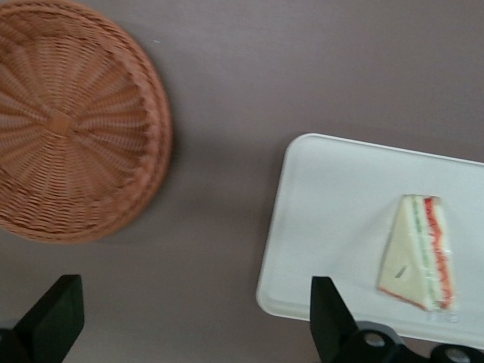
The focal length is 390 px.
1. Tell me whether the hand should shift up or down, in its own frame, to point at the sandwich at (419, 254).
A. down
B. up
A.
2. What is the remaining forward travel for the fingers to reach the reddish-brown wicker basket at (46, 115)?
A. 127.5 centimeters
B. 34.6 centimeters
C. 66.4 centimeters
B.
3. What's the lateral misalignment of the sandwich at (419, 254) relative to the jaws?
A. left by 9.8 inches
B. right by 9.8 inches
B.
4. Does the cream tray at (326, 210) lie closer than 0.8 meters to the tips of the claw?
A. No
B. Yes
B.
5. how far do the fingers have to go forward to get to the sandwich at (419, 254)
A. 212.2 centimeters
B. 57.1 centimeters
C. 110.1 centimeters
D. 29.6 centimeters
D.
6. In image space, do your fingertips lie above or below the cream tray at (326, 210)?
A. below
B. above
A.
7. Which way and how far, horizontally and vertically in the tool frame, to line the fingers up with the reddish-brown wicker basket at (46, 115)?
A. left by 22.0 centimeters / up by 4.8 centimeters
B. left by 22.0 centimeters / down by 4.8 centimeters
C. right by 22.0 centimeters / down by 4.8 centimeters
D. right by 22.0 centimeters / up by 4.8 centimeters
A.
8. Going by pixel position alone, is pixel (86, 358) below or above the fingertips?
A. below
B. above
A.
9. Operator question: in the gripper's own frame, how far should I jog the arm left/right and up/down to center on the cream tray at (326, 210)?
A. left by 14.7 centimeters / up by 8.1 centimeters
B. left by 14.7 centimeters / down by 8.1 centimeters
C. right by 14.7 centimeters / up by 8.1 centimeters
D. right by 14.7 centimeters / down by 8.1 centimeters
D.
